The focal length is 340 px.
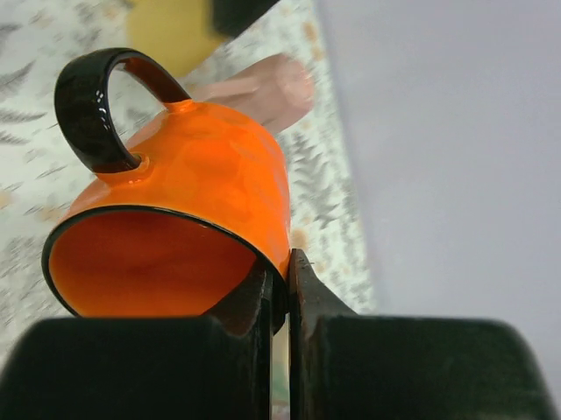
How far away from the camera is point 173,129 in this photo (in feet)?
0.439

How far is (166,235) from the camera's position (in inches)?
6.27

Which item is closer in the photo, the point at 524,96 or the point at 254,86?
the point at 254,86

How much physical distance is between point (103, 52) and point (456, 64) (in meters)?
0.543

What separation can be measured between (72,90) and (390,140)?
1.823ft

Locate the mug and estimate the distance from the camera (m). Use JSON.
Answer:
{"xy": [194, 174], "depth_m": 0.114}

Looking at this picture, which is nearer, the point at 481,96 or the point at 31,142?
the point at 31,142

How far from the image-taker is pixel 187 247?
164mm

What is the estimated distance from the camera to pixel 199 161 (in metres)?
0.120

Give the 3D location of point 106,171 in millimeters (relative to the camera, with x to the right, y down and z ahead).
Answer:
(-53, -12, 102)

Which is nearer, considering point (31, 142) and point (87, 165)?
point (87, 165)

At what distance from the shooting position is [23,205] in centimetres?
25.3

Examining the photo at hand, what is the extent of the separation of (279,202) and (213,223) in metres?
0.040

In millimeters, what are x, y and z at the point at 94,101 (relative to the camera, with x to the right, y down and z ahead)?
(-51, -30, 91)

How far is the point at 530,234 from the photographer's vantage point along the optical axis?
18.43 inches

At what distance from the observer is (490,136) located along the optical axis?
48.9 centimetres

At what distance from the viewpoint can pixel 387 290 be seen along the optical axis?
61.3 cm

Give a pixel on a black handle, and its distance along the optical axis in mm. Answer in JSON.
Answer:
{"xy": [88, 109], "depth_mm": 91}

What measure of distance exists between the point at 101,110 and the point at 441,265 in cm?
55.9
